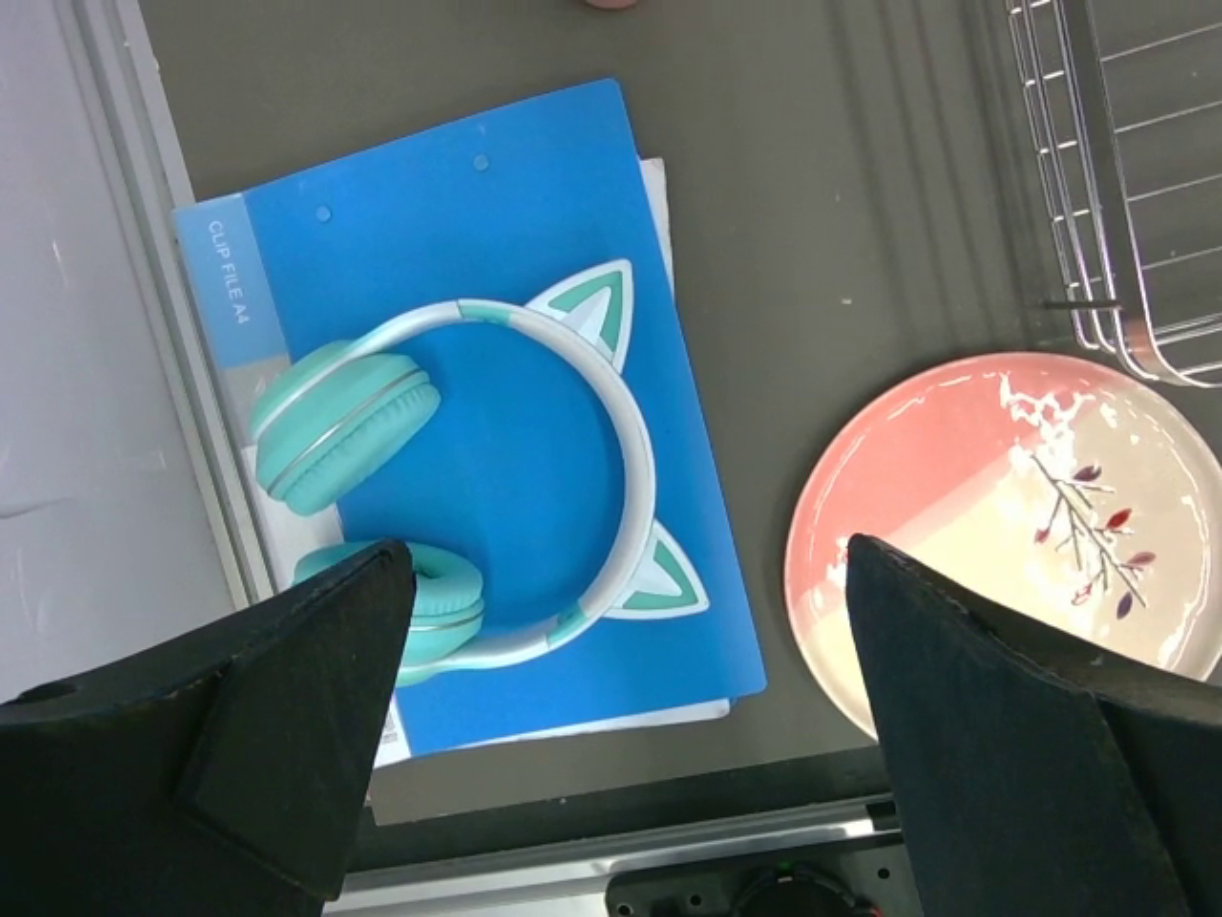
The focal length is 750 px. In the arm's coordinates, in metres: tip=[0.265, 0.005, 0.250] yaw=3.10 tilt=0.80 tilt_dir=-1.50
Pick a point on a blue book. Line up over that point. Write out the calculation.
Blue book: at (493, 205)
Going straight down, the gripper lands at: (685, 464)
Error right in the picture ≈ -0.092 m
Error up in the picture ≈ 0.129 m
Picture right, in the arm's axes = (cos(yaw), sin(yaw)) = (cos(3.10), sin(3.10)) = (-0.999, 0.042)
Picture up, in the arm's axes = (-sin(yaw), cos(yaw)) = (-0.042, -0.999)
Move = error right * picture right + error up * picture up = -0.092 * (-0.999, 0.042) + 0.129 * (-0.042, -0.999) = (0.086, -0.133) m
Target = tip + move = (0.265, 0.005) + (0.086, -0.133) = (0.351, -0.128) m
Length of the move = sqrt(0.086^2 + (-0.133)^2) = 0.158 m
Lined up before the move (within 0.02 m)? 0.158 >= 0.02, so no
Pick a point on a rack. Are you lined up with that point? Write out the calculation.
Rack: at (1121, 81)
Going straight down, the gripper lands at: (685, 464)
Error right in the picture ≈ 0.199 m
Error up in the picture ≈ 0.174 m
Picture right, in the arm's axes = (cos(yaw), sin(yaw)) = (cos(3.10), sin(3.10)) = (-0.999, 0.042)
Picture up, in the arm's axes = (-sin(yaw), cos(yaw)) = (-0.042, -0.999)
Move = error right * picture right + error up * picture up = 0.199 * (-0.999, 0.042) + 0.174 * (-0.042, -0.999) = (-0.206, -0.165) m
Target = tip + move = (0.265, 0.005) + (-0.206, -0.165) = (0.059, -0.160) m
Length of the move = sqrt((-0.206)^2 + (-0.165)^2) = 0.264 m
Lined up (within 0.02 m)? 0.264 >= 0.02, so no
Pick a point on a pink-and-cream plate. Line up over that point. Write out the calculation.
Pink-and-cream plate: at (1033, 476)
Going straight down, the gripper lands at: (685, 464)
Error right in the picture ≈ 0.166 m
Error up in the picture ≈ -0.006 m
Picture right, in the arm's axes = (cos(yaw), sin(yaw)) = (cos(3.10), sin(3.10)) = (-0.999, 0.042)
Picture up, in the arm's axes = (-sin(yaw), cos(yaw)) = (-0.042, -0.999)
Move = error right * picture right + error up * picture up = 0.166 * (-0.999, 0.042) + (-0.006) * (-0.042, -0.999) = (-0.166, 0.013) m
Target = tip + move = (0.265, 0.005) + (-0.166, 0.013) = (0.099, 0.018) m
Length of the move = sqrt((-0.166)^2 + 0.013^2) = 0.167 m
Lined up before the move (within 0.02 m)? 0.167 >= 0.02, so no
